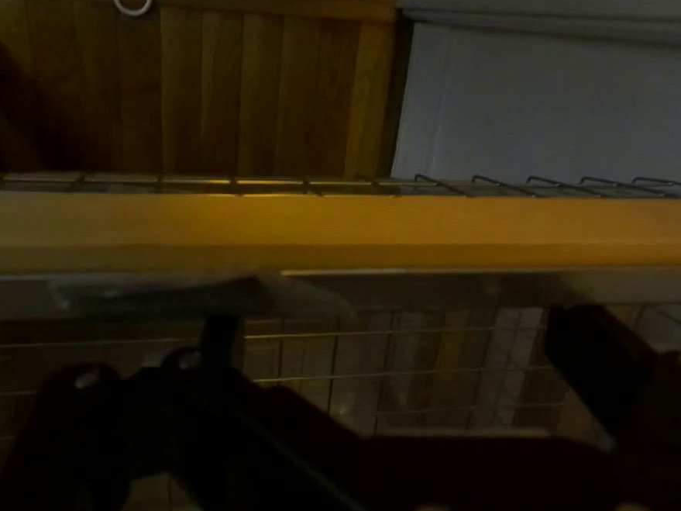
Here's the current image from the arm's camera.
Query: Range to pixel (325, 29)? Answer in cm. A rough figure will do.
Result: Around 103 centimetres.
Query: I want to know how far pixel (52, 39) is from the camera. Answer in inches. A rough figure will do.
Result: Around 36 inches.
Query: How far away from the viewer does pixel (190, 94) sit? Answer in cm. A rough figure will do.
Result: Around 102 centimetres.
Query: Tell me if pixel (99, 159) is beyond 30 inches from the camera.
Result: Yep.
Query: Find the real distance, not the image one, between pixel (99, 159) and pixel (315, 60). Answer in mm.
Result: Around 444 millimetres.
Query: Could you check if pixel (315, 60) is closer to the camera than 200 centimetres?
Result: Yep.
